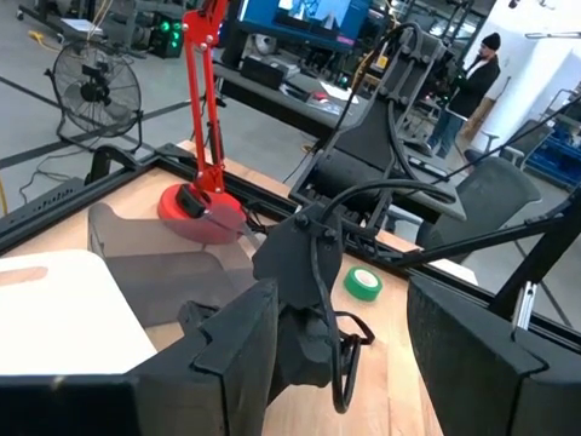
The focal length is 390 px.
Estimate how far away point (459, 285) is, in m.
0.79
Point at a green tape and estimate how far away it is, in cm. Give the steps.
Position in the image: (363, 285)
Endpoints: (347, 273), (378, 294)
Size in pixels = √((378 − 347)² + (294 − 273)²) = 37 px
Physical size ≈ 6.1 cm
Depth = focal length × physical size / size in pixels = 390 × 6.1 / 37 = 64.3 cm
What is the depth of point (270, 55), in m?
1.14
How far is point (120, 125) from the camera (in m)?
2.51
